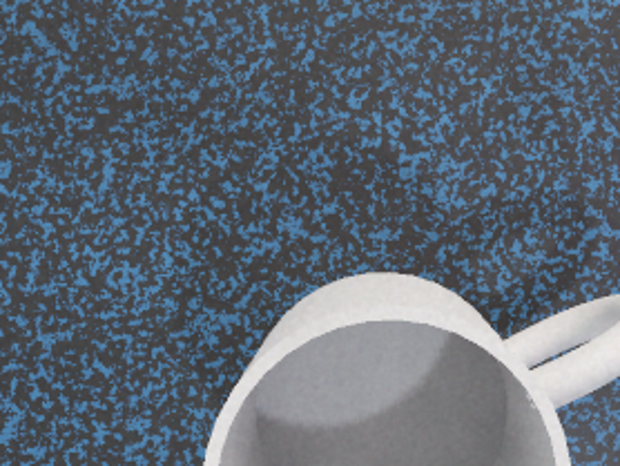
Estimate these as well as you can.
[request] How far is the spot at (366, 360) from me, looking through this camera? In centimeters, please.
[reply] 32.2 centimeters
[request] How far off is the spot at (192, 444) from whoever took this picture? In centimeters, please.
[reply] 32.9 centimeters
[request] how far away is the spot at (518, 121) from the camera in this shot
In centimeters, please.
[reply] 32.1 centimeters
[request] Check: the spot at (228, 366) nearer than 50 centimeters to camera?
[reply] yes
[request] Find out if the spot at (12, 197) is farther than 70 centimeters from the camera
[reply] no
